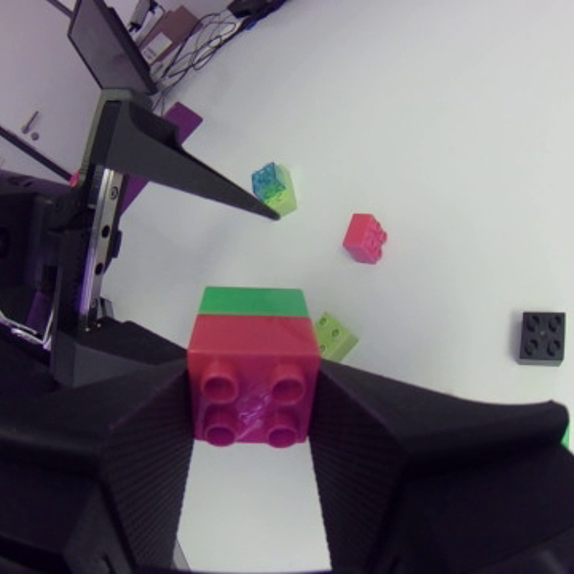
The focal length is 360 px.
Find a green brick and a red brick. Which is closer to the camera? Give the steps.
Green brick: pixel (251, 300), depth ~ 11.2 cm
Red brick: pixel (251, 396), depth ~ 9.1 cm
Compare the depths: 9.1 < 11.2
Closer: red brick
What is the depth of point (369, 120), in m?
0.383
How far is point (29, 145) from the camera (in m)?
1.990
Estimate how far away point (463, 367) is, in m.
0.215
